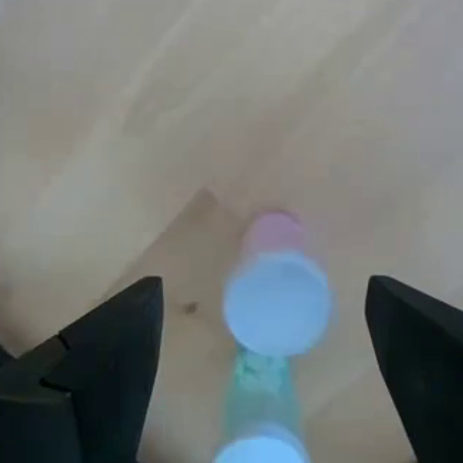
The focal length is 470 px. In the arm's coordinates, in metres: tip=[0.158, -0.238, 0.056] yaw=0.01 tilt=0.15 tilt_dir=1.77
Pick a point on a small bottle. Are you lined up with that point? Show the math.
Small bottle: pixel (277, 289)
Where the gripper would land: (259, 300)
Gap right in the image: about 0.004 m
Gap up in the image: about 0.003 m
Image right, in the arm's axes = (cos(yaw), sin(yaw)) = (cos(0.01), sin(0.01)) = (1.000, 0.010)
Image up, in the arm's axes = (-sin(yaw), cos(yaw)) = (-0.010, 1.000)
Move = gap right * image right + gap up * image up = 0.004 * (1.000, 0.010) + 0.003 * (-0.010, 1.000) = (0.004, 0.003) m
New position = tip + move = (0.158, -0.238) + (0.004, 0.003) = (0.162, -0.235) m
Distance to move = sqrt(0.004^2 + 0.003^2) = 0.005 m
Lined up (within 0.02 m)? 0.005 < 0.02, so yes
